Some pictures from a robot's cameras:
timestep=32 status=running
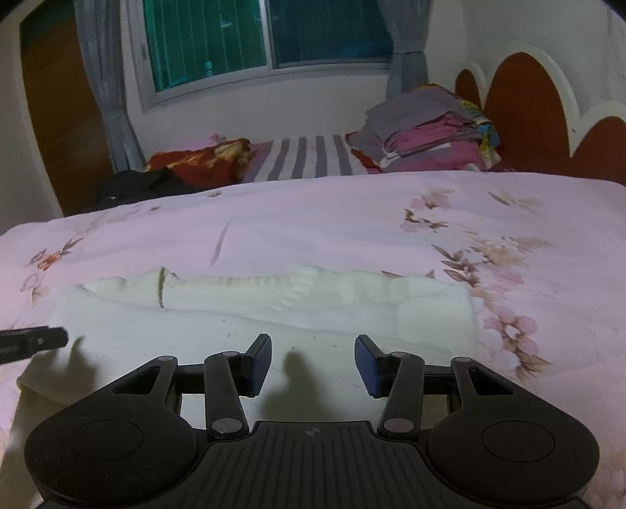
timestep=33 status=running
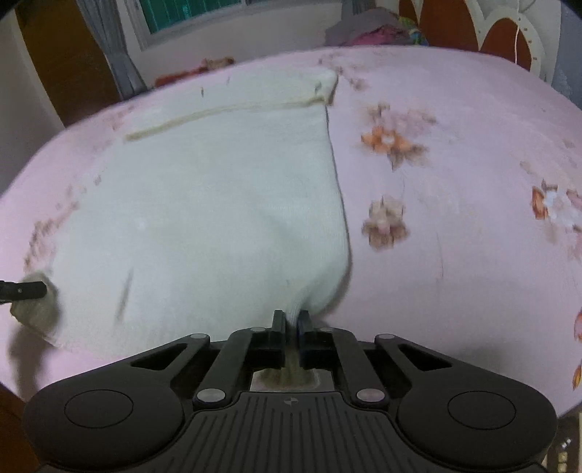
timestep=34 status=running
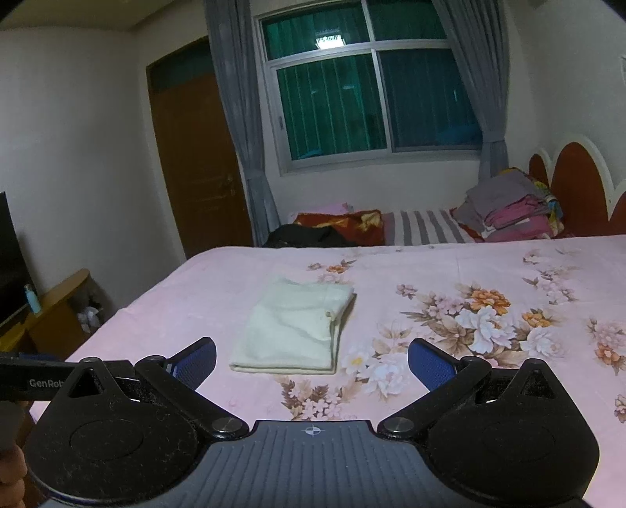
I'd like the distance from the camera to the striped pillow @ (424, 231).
Close to 1709 mm.
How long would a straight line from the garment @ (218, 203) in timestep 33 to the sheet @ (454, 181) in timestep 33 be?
Around 238 mm.
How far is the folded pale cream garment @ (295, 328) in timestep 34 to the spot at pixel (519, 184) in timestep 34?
approx 1732 mm
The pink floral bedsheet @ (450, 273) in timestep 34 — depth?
657 mm or so.
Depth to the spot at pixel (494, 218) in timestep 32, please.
It's 304 mm away.
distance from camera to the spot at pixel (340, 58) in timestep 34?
Close to 1815 mm.
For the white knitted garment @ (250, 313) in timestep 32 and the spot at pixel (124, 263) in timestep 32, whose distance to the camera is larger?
The spot at pixel (124, 263) in timestep 32, it's more distant.
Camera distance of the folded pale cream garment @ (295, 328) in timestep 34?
516 mm.
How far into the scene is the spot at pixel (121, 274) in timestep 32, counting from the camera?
290 mm.
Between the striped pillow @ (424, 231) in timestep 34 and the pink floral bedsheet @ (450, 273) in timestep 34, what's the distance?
Around 1144 mm.
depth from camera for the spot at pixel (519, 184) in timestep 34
Roughly 1419 mm.
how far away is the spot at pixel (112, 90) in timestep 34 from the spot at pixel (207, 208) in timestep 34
roughly 1542 mm
